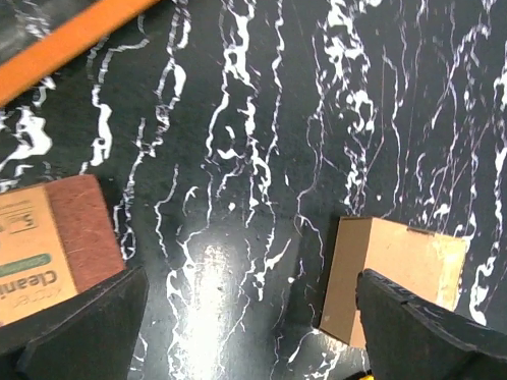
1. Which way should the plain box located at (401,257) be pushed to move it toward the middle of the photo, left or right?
left
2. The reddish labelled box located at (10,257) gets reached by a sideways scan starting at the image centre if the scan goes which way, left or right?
left
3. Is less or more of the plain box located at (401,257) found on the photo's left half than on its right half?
less
